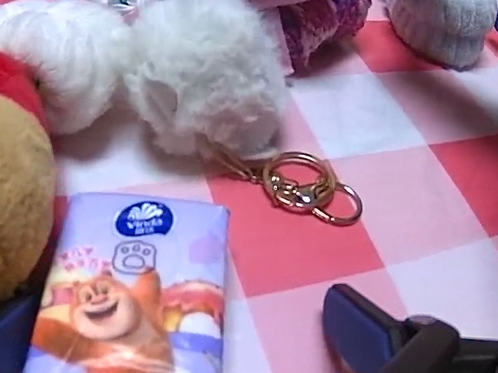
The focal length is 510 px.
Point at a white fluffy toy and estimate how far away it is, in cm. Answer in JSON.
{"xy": [193, 79], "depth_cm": 17.5}
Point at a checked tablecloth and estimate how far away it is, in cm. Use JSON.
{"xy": [430, 133], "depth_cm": 22.1}
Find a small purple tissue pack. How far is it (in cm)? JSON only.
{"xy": [136, 309], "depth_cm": 12.8}
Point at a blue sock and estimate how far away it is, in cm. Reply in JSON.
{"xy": [443, 25], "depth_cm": 25.2}
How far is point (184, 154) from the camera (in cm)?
20.1
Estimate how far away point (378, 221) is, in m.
0.184
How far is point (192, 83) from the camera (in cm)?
17.5
